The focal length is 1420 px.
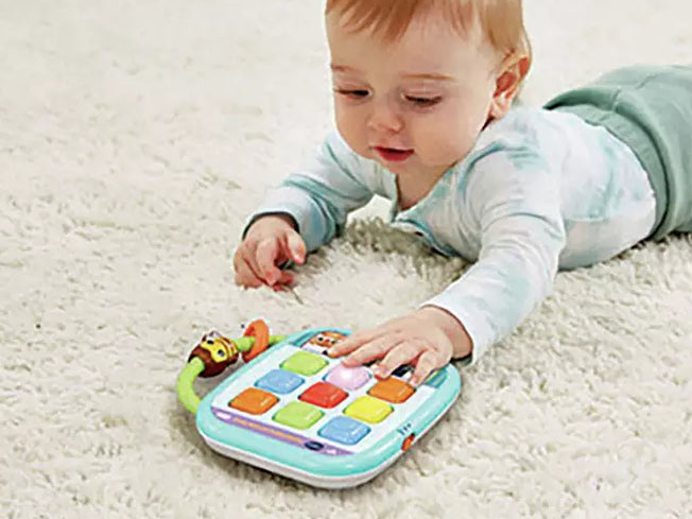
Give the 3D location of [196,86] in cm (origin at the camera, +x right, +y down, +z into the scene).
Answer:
(-16, -19, 155)

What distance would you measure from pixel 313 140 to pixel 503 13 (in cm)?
44

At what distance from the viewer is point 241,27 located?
1761 millimetres

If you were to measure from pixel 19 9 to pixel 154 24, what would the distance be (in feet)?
0.59

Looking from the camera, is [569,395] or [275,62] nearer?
[569,395]

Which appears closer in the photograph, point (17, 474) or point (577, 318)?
point (17, 474)

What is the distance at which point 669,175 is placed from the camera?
3.76ft

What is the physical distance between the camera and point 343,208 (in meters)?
1.19

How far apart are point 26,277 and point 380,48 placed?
1.13ft

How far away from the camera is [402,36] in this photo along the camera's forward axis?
0.98 meters

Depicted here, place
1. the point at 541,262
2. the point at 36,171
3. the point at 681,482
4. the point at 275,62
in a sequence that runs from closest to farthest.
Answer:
the point at 681,482
the point at 541,262
the point at 36,171
the point at 275,62

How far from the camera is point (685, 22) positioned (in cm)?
180

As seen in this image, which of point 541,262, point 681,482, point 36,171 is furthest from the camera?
point 36,171

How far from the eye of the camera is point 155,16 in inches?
70.5

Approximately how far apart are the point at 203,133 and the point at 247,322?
404 millimetres

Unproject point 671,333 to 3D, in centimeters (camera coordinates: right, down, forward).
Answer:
(24, 6, 104)

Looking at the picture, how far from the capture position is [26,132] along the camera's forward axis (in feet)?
4.63

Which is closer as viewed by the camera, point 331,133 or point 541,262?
point 541,262

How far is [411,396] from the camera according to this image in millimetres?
913

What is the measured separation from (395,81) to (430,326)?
18 centimetres

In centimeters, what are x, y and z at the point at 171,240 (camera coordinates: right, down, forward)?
(-14, -2, 120)

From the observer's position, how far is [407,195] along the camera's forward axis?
115cm

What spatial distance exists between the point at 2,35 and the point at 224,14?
278 mm
